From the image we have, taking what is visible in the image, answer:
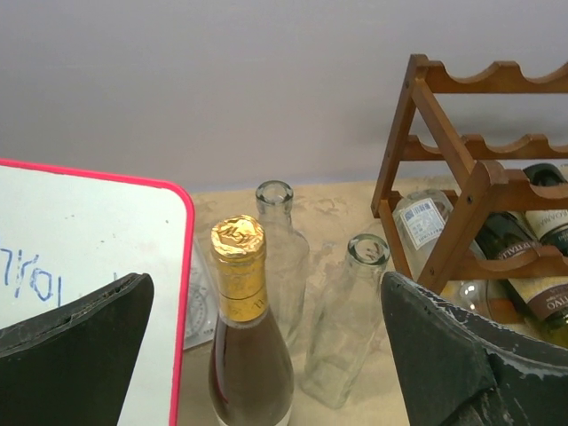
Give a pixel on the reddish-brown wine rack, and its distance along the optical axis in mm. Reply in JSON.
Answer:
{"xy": [516, 186], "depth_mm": 317}

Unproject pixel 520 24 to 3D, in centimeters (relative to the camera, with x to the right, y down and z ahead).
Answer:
(33.2, -26.4, 53.1)

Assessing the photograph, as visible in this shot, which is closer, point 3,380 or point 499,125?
point 3,380

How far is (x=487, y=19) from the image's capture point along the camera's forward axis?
0.519 meters

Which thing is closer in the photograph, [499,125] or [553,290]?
[553,290]

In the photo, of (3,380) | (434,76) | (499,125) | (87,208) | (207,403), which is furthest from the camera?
(499,125)

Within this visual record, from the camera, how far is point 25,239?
1.077ft

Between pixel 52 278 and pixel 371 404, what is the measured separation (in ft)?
1.184

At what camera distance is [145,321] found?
0.141m

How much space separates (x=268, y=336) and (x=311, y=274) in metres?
0.315

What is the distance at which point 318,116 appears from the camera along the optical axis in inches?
23.56

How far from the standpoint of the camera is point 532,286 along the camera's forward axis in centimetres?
45.3

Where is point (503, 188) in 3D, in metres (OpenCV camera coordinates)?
(0.180, -0.020, 0.310)

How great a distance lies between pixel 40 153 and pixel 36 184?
320 millimetres

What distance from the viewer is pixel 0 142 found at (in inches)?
22.17

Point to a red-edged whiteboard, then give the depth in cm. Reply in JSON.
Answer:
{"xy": [19, 257], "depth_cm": 33.1}

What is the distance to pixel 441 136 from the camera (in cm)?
39.0

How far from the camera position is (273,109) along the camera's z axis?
0.580 m

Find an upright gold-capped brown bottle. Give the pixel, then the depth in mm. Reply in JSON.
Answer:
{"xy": [245, 355], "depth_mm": 249}

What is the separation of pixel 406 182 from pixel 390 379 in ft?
1.199
